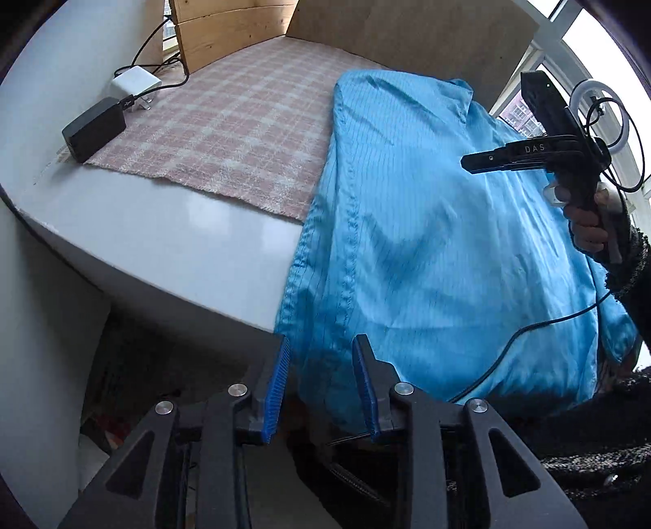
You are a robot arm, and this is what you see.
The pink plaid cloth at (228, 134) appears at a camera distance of 19.7 cm.
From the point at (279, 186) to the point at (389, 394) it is 16.6 cm.
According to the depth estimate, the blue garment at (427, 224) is 18.3 cm from the camera.
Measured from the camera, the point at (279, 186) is 18.6 cm away.
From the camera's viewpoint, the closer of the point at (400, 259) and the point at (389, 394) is the point at (389, 394).
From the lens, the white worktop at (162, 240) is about 14.3 cm away.
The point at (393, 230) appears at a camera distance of 17.0 cm.
